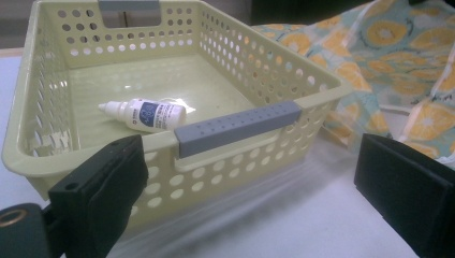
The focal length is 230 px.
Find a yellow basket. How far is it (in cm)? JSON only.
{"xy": [197, 61], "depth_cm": 37.0}
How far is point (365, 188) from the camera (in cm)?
8.8
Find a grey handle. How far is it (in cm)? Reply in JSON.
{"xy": [207, 134], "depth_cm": 11.8}
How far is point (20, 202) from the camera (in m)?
0.174
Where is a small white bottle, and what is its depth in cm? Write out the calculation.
Position in the image: (149, 115)
Endpoints: (139, 129), (144, 99)
Size in the image = √((144 - 139)² + (129 - 99)²) = 30 px
Real size ≈ 2.9 cm
Depth = focal length · real size / size in the image = 230 · 2.9 / 30 = 22.2 cm
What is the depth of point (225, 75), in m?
0.333
